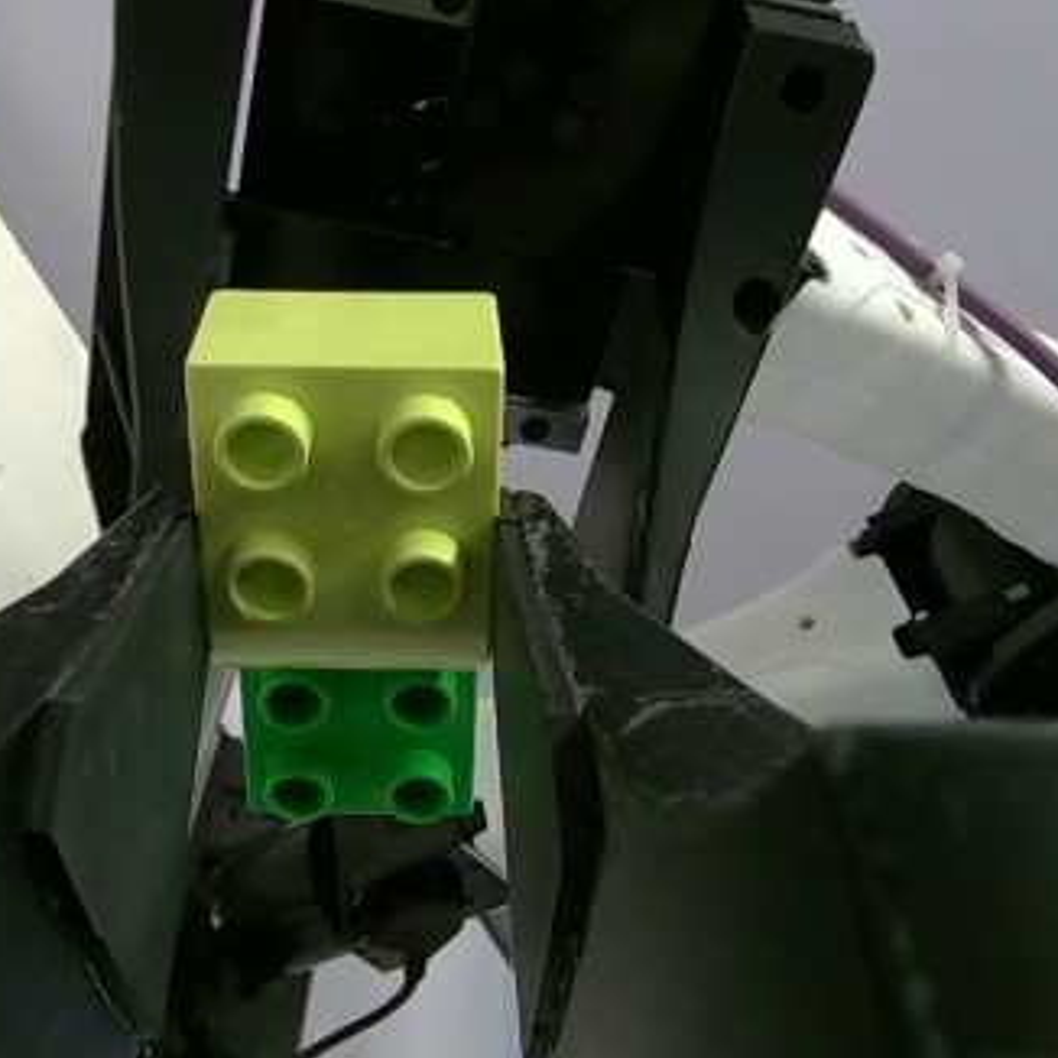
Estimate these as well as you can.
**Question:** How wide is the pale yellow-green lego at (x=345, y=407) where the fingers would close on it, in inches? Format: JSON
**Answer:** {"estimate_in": 1.2}

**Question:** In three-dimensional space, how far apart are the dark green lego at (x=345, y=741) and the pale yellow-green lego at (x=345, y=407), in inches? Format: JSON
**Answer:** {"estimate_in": 1.8}

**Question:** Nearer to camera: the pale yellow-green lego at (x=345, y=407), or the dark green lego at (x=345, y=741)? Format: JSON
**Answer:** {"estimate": "pale yellow-green lego"}

